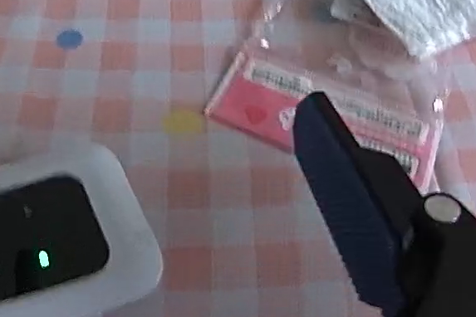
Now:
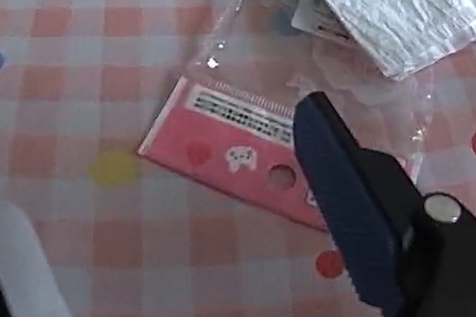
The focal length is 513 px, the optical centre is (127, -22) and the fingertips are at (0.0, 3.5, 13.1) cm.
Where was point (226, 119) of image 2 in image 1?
[278, 88]
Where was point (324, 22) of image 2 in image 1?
[358, 12]
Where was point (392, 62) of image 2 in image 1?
[416, 43]
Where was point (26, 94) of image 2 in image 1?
[104, 64]
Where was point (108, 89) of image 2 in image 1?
[176, 62]
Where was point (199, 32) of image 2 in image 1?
[252, 18]
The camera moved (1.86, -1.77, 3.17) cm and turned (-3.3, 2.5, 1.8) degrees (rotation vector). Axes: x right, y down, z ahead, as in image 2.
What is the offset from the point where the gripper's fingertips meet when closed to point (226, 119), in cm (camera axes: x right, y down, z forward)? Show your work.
Match in image 1: (278, 88)
Lens distortion: small
Corrected for the turn = (278, 88) rotated by (3.3, -2.5, -1.8) degrees = (255, 52)
Disparity in y = 52 - 119 = -67 px
Pixels from centre = 52 - (-22) = 74 px
Depth = (focal length * move down - pixels from centre * move ahead) / disparity = (513 * (-1.77) - 74 * 3.17) / (-67) = (-908.01 - 234.58) / (-67) = -1142.59 / (-67) = 17.1 cm
Right of the camera: about 3.4 cm
Down from the camera: about 4.9 cm
Offset = (right, down, depth) - fingertips = (3.4, 4.9, 17.1) - (0.0, 3.5, 13.1) = (3.4, 1.4, 4.0) cm
Would closing now pinch that exact spot? no
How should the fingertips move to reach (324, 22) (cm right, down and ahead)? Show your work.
Match in image 1: (358, 12)
Lens distortion: noticeable, but triangulation still works here
Corrected for the turn = (358, 12) rotated by (3.3, -2.5, -1.8) degrees = (332, -25)
Disparity in y = -25 - 22 = -47 px
Pixels from centre = -25 - (-22) = -3 px
Depth = (focal length * move down - pixels from centre * move ahead) / disparity = (513 * (-1.77) - (-3) * 3.17) / (-47) = (-908.01 - (-9.51)) / (-47) = -898.5 / (-47) = 19.1 cm
Right of the camera: about 7.7 cm
Down from the camera: about 1.7 cm
Offset = (right, down, depth) - fingertips = (7.7, 1.7, 19.1) - (0.0, 3.5, 13.1) = (7.7, -1.8, 6.0) cm
Would closing now pinch that exact spot? no
